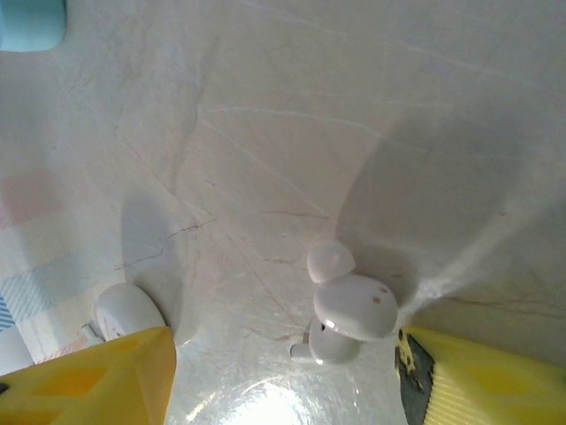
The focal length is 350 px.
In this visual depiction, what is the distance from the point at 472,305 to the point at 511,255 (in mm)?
15

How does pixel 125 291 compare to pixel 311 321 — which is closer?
pixel 311 321

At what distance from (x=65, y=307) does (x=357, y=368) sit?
313 mm

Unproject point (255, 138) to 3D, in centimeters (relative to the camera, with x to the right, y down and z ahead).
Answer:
(-0.7, -2.2, 10.2)

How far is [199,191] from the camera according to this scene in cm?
12.8

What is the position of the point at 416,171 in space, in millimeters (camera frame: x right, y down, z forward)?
(30, -9, 75)

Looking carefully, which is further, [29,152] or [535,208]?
[29,152]

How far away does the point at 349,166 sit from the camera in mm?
85

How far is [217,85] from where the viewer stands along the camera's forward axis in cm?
10.4

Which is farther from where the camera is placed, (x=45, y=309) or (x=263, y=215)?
(x=45, y=309)

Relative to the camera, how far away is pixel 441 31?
64 mm

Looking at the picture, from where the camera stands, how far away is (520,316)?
0.236 ft

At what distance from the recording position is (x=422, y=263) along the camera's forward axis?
8.2 centimetres

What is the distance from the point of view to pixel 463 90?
0.065 meters

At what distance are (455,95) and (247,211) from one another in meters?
0.070

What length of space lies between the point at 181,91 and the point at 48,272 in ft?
0.958

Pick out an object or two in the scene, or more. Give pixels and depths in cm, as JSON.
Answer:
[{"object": "pale table", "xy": [371, 106], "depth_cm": 7.7}, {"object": "small white pebble-like earbuds", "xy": [352, 310], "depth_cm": 8.7}]

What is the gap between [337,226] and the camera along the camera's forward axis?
0.094 m
